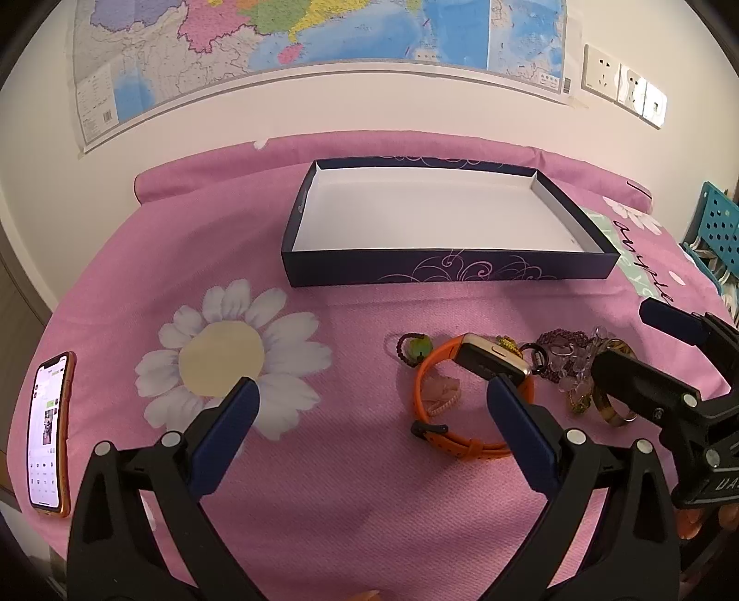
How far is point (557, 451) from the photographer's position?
0.055m

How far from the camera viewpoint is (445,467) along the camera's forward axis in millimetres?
119

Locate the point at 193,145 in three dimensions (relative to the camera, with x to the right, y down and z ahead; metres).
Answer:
(-0.297, -0.254, 0.353)

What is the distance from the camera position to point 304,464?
0.119m

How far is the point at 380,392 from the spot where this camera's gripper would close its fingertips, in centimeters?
2.4

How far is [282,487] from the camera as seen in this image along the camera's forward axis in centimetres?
11.0

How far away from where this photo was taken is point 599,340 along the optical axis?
0.480 feet

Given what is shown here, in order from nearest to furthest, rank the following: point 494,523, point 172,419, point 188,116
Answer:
point 494,523, point 172,419, point 188,116

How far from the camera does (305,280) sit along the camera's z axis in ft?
0.648

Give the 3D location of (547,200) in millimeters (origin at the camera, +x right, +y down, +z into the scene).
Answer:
(224, -126, 298)

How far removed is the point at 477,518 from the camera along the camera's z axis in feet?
0.321

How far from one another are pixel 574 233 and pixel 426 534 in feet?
1.030

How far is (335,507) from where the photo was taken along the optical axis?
0.105 meters

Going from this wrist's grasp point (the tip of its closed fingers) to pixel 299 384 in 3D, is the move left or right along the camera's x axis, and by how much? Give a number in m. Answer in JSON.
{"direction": "left", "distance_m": 0.040}

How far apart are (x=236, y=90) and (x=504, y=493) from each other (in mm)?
522

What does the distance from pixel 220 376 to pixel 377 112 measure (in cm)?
38.1

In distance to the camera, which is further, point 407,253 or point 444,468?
point 407,253

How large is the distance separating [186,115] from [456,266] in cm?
46.4

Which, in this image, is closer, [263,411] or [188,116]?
[263,411]

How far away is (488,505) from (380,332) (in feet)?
0.393

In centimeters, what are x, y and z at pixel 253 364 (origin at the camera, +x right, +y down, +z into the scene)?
(-7.2, 3.9, 15.8)

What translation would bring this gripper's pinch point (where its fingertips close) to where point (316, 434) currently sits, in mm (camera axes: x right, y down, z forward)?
(-28, 34, 0)

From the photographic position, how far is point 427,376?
6.02 inches

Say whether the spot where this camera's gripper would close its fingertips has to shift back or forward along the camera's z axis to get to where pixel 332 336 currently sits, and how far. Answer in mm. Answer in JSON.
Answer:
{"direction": "forward", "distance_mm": 43}

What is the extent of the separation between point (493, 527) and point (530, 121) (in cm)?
49.5

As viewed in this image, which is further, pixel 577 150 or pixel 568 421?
pixel 577 150

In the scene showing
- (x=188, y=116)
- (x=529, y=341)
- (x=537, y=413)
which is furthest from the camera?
(x=188, y=116)
